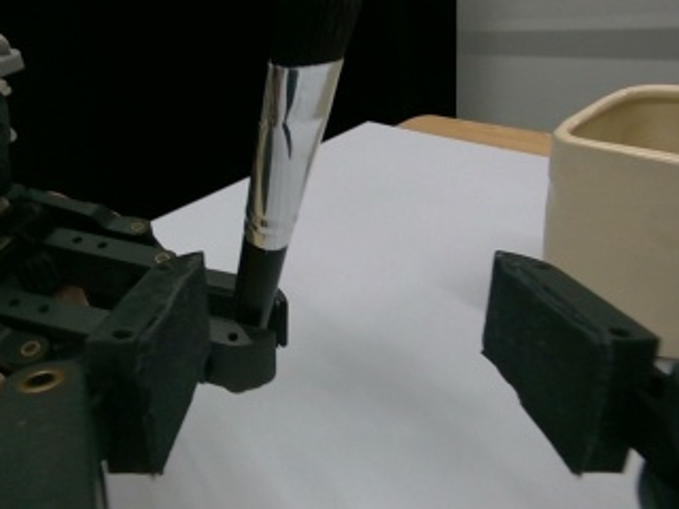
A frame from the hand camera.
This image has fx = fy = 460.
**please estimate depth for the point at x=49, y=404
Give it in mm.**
60

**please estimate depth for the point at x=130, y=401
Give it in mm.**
68

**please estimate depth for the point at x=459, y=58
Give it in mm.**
1655

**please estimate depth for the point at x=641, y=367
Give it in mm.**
75

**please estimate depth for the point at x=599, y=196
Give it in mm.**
210

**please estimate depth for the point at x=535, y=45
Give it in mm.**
1431

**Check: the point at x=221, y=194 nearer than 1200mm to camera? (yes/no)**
yes

